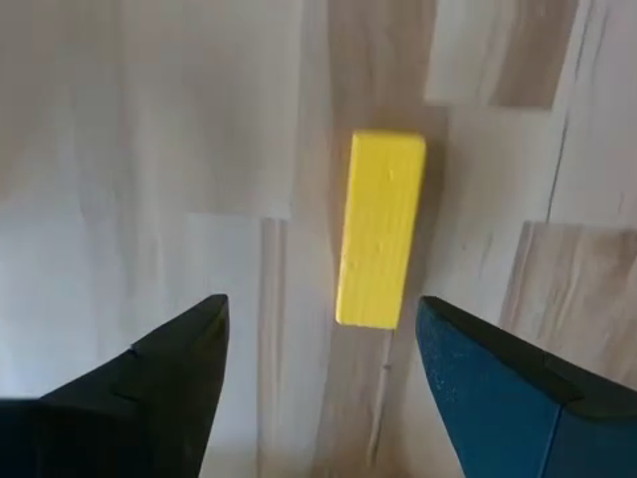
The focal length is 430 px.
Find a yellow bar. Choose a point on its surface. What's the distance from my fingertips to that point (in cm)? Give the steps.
Where the fingertips would meet: pixel (331, 318), depth: about 11.0 cm
Yellow bar: pixel (381, 226), depth: about 15.2 cm
Ahead = object depth - fingertip depth = 15.2 - 11.0 = 4.2 cm
Right of the fingertips: about 2.2 cm
Down from the fingertips: about -2.5 cm
Distance = sqrt(ahead^2 + right^2 + down^2) = sqrt(4.2^2 + 2.2^2 + (-2.5)^2) = 5.4 cm
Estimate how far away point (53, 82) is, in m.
0.161
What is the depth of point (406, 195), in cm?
14.7
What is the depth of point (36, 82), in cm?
16.1
